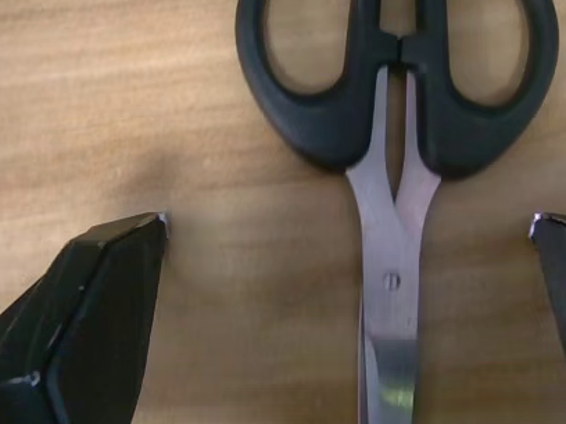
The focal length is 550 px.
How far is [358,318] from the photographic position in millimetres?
104

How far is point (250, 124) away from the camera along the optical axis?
111 mm

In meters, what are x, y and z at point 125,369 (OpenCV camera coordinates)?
(-0.023, 0.023, 0.083)

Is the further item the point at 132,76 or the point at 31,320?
the point at 132,76

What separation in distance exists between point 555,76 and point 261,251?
70 millimetres

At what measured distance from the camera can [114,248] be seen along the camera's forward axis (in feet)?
0.263

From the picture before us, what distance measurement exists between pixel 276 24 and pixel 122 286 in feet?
0.205

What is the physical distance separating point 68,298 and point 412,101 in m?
0.070

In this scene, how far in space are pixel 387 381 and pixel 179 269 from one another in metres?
0.044

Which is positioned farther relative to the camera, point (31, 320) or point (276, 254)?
point (276, 254)

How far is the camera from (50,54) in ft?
0.377

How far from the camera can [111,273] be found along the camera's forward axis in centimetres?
7.8

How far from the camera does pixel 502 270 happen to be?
10.4 cm

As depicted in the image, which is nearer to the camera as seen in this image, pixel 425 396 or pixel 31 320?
pixel 31 320

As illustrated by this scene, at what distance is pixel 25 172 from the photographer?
0.112 m

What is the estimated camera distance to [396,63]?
104 mm

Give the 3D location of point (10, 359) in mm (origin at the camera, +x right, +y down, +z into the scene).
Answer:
(-31, 17, 64)

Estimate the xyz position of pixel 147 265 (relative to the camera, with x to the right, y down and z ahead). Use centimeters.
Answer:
(-2.2, 0.9, 9.2)

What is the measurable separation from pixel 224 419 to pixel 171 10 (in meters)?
0.083

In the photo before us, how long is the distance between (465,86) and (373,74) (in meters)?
0.020

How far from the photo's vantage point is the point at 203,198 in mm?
109
